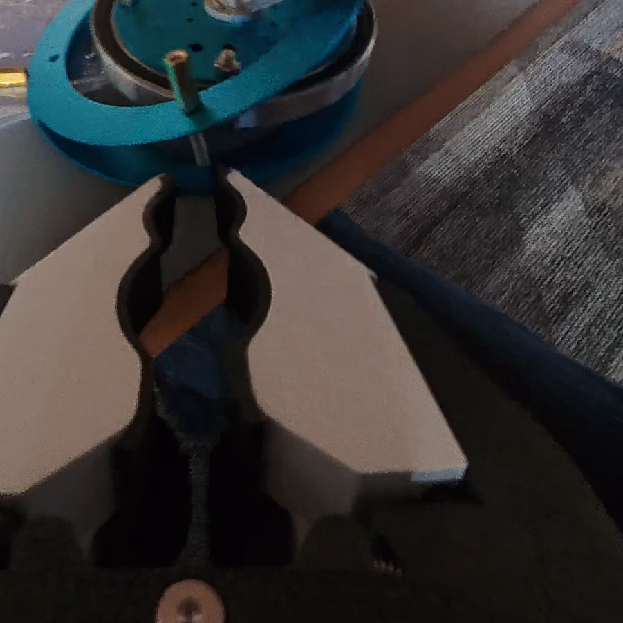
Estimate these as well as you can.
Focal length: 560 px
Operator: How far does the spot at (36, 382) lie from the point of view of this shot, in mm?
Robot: approx. 73 mm
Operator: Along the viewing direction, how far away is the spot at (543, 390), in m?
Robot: approx. 0.35 m
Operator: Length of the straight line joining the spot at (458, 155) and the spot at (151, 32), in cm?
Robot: approx. 120 cm
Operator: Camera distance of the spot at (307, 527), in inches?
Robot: approx. 3 in
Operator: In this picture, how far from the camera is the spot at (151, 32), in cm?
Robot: approx. 16 cm
